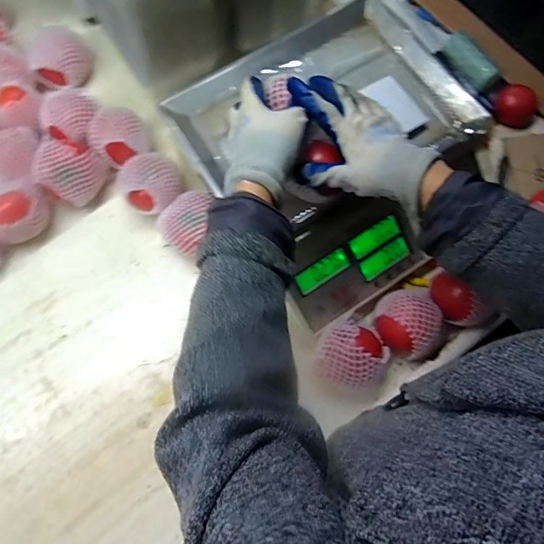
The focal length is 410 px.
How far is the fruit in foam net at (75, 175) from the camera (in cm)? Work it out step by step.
Endpoints: (36, 150), (102, 188)
True size ≈ 11.1 cm
Size in the image = √((102 − 36)² + (188 − 150)²) = 76 px
Distance from the camera = focal length × true size ÷ size in the image = 410 × 11.1 ÷ 76 = 59.9 cm
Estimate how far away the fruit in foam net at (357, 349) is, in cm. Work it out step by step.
Endpoints: (316, 353), (390, 353)
True size ≈ 9.6 cm
Size in the image = 390 − 316 = 74 px
Distance from the camera = focal length × true size ÷ size in the image = 410 × 9.6 ÷ 74 = 53.2 cm
